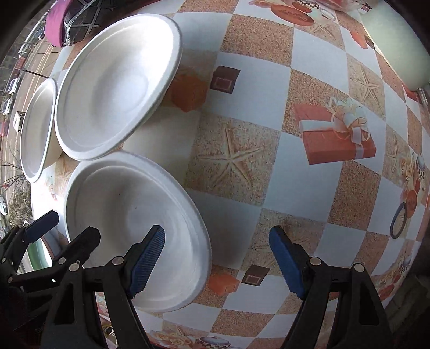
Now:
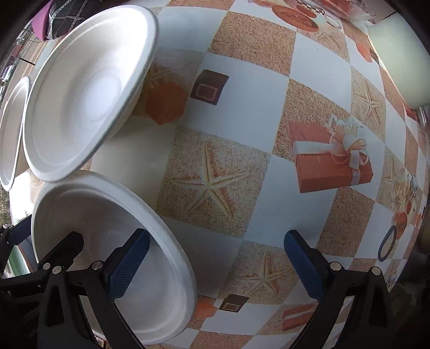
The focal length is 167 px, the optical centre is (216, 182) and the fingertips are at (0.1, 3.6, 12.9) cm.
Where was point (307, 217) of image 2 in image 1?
[317, 188]
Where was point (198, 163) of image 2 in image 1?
[220, 141]
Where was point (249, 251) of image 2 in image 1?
[268, 219]
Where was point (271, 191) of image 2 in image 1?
[283, 163]
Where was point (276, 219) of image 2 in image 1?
[291, 188]
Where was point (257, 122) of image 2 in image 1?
[266, 106]
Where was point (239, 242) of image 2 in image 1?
[259, 210]
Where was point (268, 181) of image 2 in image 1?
[280, 154]
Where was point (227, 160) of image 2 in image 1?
[244, 137]
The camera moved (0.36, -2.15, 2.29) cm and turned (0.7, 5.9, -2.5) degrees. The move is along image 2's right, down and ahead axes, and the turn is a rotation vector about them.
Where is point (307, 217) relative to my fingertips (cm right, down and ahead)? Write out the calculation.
Match in image 1: (317, 188)
Lens distortion: too large to triangulate
Depth by eye ~ 13.4 cm
Right of the camera ~ 8.2 cm
Down from the camera ~ 3.3 cm
From the fingertips = (right, down, depth) - fingertips = (8.2, 3.3, 13.4) - (0.1, 3.6, 12.9) = (8.1, -0.3, 0.5) cm
Would the fingertips close on that exact spot? no
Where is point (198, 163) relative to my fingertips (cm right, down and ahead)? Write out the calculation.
Match in image 1: (220, 141)
Lens distortion: small
Without the rotation = (220, 141) rotated by (-0.7, -5.9, 2.5) degrees = (205, 143)
Parallax in y = 143 - 163 = -20 px
Pixels from centre = 143 - 182 = -39 px
Depth = (focal length * move down - pixels from centre * move ahead) / parallax = (167 * (-2.15) - (-39) * 2.29) / (-20) = (-359.05 - (-89.31)) / (-20) = -269.74 / (-20) = 13.5 cm
Right of the camera = (x - centre x) * depth / focal length = (198 - 216) * 13.5 / 167 = -1.5 cm
Down from the camera = (y - centre y) * depth / focal length = (163 - 182) * 13.5 / 167 = -1.5 cm
From the fingertips = (right, down, depth) - fingertips = (-1.5, -1.5, 13.5) - (0.1, 3.6, 12.9) = (-1.6, -5.1, 0.6) cm
Would the fingertips close on that exact spot? no
